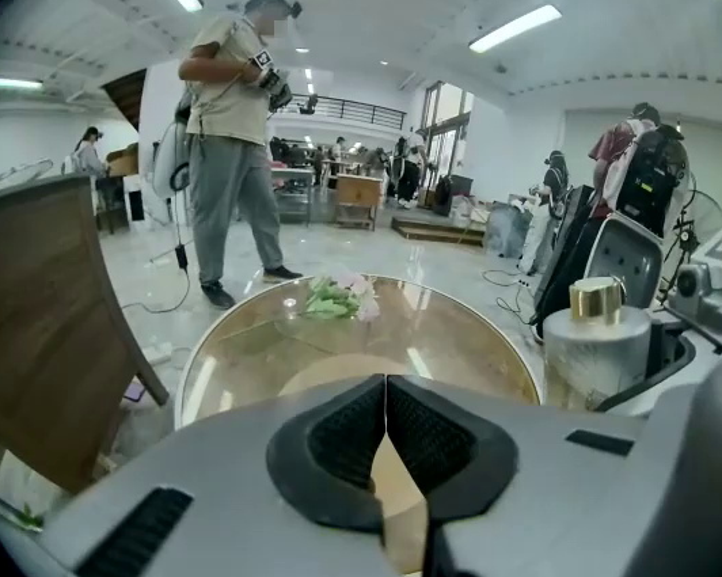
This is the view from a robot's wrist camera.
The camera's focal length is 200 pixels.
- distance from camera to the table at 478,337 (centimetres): 42
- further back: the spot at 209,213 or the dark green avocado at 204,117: No dark green avocado visible
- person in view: Y
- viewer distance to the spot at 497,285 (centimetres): 175
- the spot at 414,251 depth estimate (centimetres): 231
